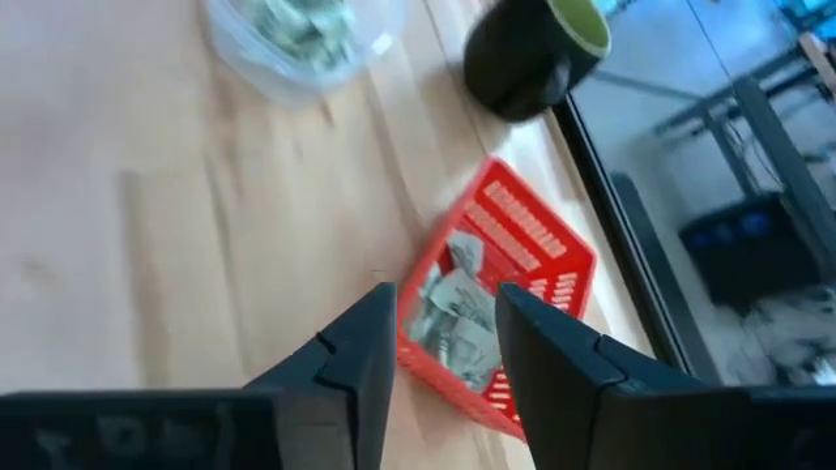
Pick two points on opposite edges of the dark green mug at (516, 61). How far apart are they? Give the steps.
Real size ≈ 11.4 cm
Endpoints: (464, 61), (601, 61)
Size in pixels = 601 - 464 = 137 px
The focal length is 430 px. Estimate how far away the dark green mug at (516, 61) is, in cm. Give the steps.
Distance = focal length * real size / size in pixels = 430 * 11.4 / 137 = 35.8 cm
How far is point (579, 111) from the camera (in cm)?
46.0
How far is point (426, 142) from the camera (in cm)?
34.3
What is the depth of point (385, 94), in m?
0.339
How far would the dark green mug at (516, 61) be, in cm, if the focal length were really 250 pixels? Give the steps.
Distance = focal length * real size / size in pixels = 250 * 11.4 / 137 = 20.8 cm
